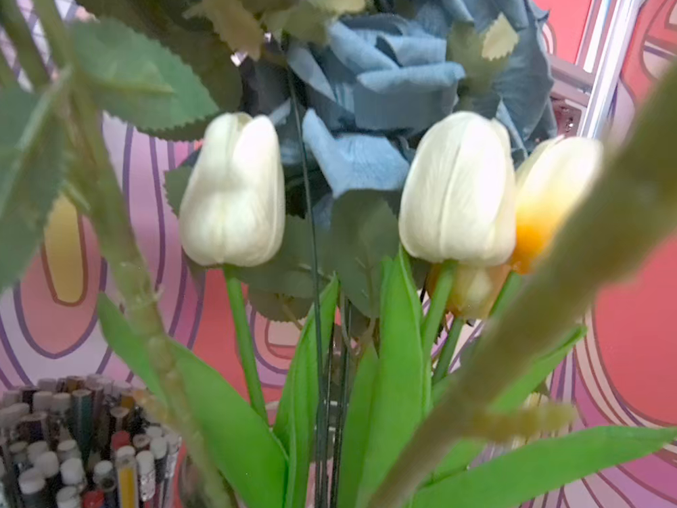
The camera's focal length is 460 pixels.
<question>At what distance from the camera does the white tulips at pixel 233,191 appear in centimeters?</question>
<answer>About 13.8 cm.</answer>
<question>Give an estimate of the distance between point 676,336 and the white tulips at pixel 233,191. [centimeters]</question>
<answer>About 39.9 cm.</answer>
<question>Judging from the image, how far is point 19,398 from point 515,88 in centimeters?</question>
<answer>About 23.6 cm.</answer>
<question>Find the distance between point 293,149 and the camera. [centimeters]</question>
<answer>About 15.8 cm.</answer>
